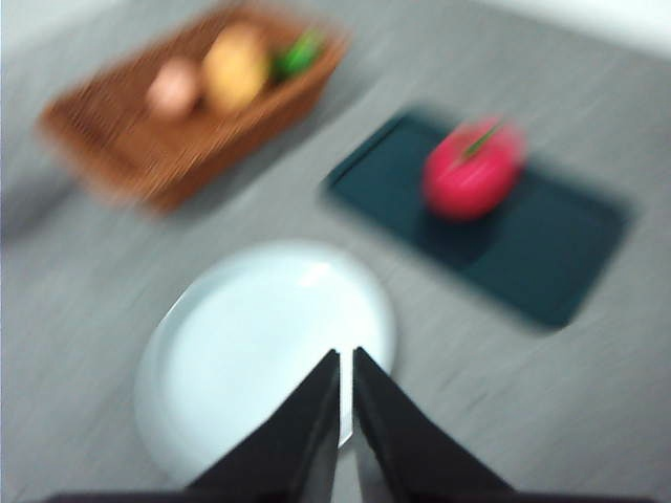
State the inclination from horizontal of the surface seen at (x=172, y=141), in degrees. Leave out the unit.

2

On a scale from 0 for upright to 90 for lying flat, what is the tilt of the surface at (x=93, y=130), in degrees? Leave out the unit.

11

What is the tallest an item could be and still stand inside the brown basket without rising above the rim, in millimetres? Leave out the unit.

63

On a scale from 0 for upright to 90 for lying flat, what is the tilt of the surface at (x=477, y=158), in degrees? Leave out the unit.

75

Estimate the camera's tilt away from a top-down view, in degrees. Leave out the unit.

37

